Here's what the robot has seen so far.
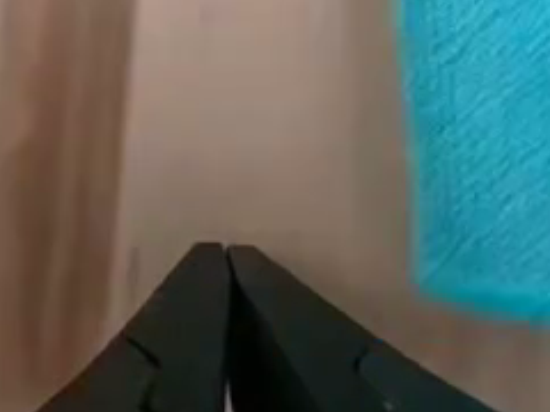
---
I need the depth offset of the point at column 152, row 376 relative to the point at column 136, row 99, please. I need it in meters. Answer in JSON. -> {"answer_m": -0.04}
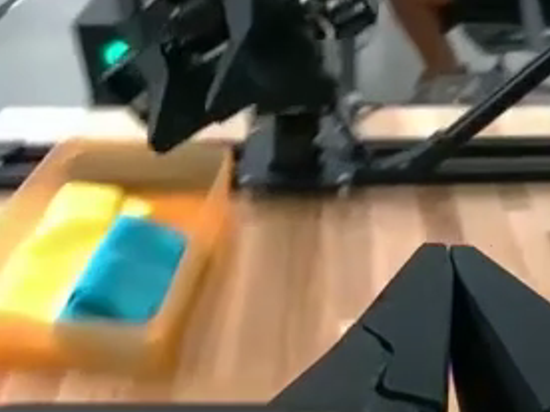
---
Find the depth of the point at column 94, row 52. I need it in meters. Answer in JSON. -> {"answer_m": 2.22}
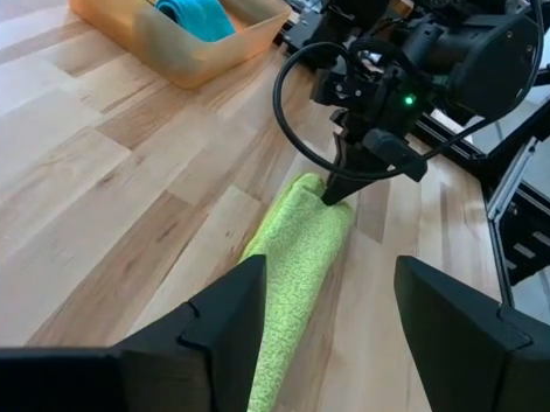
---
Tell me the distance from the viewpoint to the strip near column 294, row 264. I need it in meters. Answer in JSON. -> {"answer_m": 0.33}
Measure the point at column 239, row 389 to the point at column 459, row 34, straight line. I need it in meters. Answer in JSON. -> {"answer_m": 0.33}
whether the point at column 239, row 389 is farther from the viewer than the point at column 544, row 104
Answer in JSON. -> {"answer": false}
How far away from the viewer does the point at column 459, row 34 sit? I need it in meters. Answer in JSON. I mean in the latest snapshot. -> {"answer_m": 0.30}
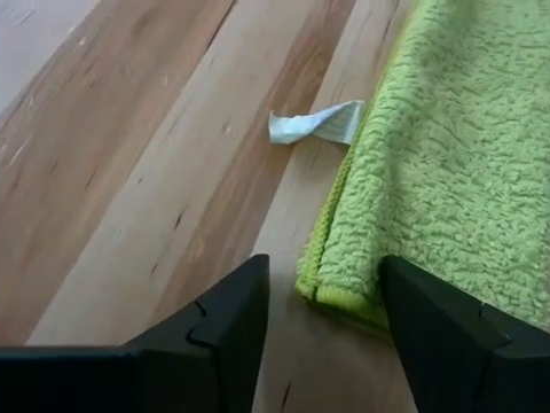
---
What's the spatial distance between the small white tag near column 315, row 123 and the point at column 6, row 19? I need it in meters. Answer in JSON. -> {"answer_m": 0.11}
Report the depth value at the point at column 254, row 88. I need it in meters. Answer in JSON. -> {"answer_m": 0.14}
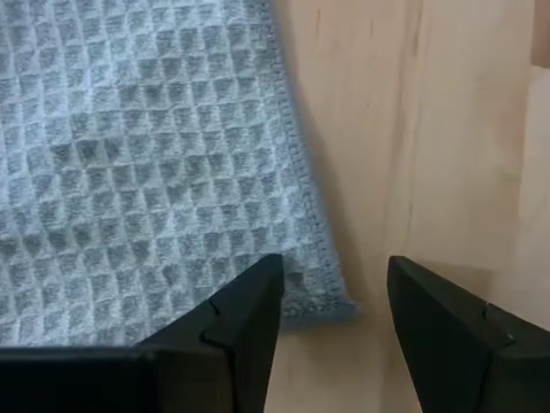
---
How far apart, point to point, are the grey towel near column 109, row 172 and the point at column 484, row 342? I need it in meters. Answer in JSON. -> {"answer_m": 0.10}
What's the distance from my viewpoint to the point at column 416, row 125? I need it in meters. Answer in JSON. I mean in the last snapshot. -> {"answer_m": 0.11}
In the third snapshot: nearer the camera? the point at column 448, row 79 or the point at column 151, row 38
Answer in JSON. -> {"answer": "point at column 448, row 79"}
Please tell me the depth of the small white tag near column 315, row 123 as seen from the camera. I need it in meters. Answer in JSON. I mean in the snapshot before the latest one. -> {"answer_m": 0.13}
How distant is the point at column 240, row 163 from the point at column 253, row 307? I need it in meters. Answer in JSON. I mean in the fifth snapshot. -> {"answer_m": 0.05}
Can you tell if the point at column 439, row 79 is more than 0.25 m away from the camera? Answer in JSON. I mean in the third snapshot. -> {"answer": true}
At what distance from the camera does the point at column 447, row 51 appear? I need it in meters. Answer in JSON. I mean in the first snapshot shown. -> {"answer_m": 0.11}
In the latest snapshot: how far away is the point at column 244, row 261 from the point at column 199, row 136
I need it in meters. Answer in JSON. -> {"answer_m": 0.04}
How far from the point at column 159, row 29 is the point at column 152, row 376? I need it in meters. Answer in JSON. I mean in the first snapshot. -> {"answer_m": 0.06}
